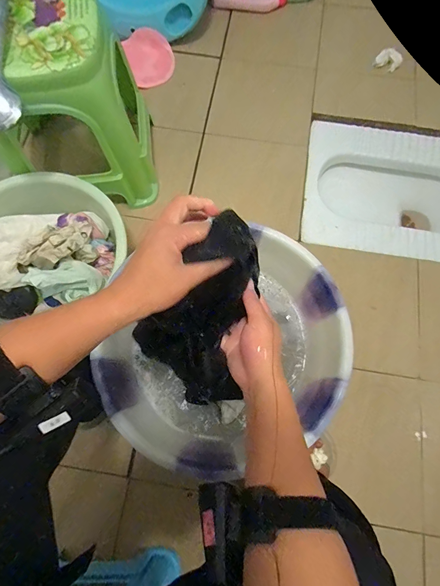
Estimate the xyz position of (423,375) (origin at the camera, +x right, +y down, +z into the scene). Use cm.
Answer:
(44.7, 18.1, 71.9)

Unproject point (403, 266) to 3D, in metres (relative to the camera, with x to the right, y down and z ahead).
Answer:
(0.445, -0.064, 0.794)

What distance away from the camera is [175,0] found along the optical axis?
925 mm

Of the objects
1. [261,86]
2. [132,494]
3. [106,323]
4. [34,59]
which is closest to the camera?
[106,323]

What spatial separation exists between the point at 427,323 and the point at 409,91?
661mm

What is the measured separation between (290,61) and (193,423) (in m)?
1.027

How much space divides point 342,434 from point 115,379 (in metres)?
0.479

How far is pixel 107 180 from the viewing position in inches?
29.73

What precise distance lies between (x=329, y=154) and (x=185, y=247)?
778 millimetres

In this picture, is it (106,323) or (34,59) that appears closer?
(106,323)

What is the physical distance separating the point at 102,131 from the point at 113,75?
104mm

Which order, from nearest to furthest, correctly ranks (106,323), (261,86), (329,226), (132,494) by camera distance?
(106,323) < (132,494) < (329,226) < (261,86)

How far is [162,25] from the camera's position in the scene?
94.7 cm

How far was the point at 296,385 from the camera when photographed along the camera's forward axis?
68.7 centimetres

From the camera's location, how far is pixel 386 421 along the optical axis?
683 mm

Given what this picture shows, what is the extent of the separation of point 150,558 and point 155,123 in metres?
0.999

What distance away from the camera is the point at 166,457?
0.568 m

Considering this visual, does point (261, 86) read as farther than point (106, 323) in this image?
Yes

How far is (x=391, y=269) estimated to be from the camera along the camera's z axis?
0.788 metres

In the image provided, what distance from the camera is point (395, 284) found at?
0.774 metres

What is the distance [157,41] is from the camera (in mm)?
959

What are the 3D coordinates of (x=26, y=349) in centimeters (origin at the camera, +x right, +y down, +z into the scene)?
(-15.0, 4.4, 25.5)

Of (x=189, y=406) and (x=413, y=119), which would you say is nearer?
(x=189, y=406)
